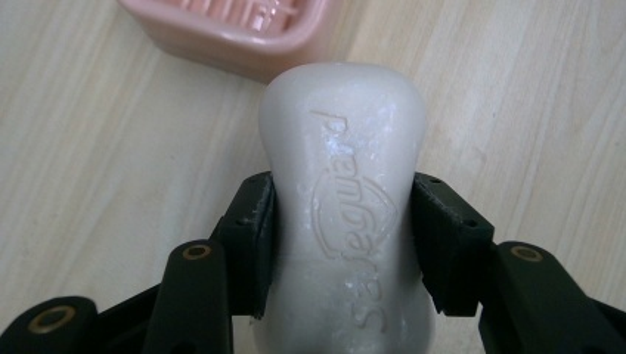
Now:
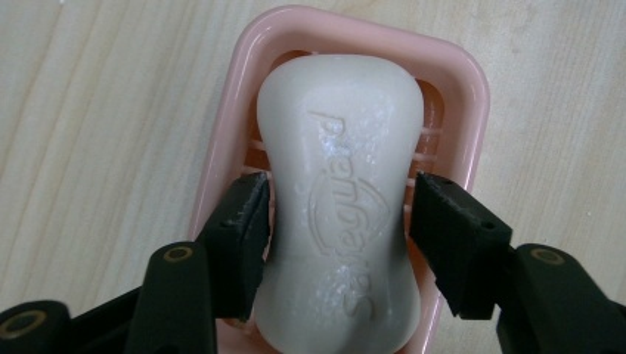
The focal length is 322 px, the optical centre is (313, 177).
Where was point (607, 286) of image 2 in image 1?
[509, 44]
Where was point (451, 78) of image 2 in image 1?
out of view
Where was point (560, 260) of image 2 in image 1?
on the gripper
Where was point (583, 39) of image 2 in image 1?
out of view
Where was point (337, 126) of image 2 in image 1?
moved
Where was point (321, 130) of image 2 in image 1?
moved
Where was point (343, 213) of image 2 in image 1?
moved
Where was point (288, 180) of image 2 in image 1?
moved
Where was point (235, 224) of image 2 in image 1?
on the gripper
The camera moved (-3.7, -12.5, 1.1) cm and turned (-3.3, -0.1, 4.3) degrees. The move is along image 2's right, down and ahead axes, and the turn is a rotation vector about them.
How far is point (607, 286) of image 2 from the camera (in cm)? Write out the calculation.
Same point in image 1: (509, 44)
Lens distortion: small
Corrected for the turn = (509, 44) rotated by (3.3, 0.1, -4.3) degrees = (504, 7)
Disparity in y = 7 - 286 = -279 px
Pixels from centre = 7 - 177 = -170 px
Depth = (focal length × move down - pixels from centre × move ahead) / disparity = (322 × (-12.5) - (-170) × 1.1) / (-279) = (-4025 - (-187)) / (-279) = -3838 / (-279) = 13.8 cm
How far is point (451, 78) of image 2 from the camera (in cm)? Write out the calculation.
Same point in image 1: out of view, so can't triangulate
Depth ≈ 10.2 cm
